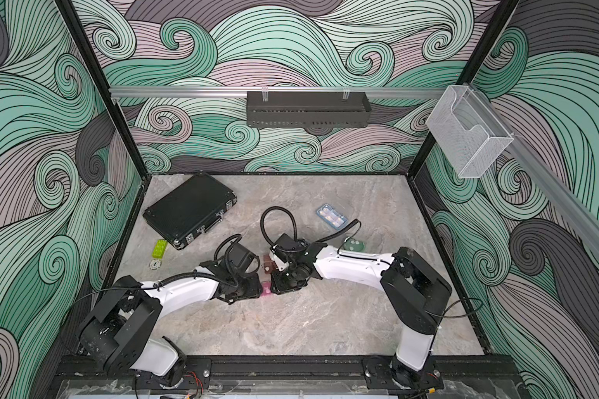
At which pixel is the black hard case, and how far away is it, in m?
(182, 215), 1.048 m
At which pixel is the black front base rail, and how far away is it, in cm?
(458, 372), 76.4 cm
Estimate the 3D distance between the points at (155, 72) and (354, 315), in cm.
100.5
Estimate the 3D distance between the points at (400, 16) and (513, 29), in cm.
29.9
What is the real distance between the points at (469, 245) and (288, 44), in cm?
88.2
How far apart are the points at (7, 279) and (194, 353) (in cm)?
48.0
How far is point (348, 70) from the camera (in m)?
0.93
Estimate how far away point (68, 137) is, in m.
0.81
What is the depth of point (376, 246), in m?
1.00
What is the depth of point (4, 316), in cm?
61.2
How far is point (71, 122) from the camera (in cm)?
82.3
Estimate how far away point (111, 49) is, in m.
0.87
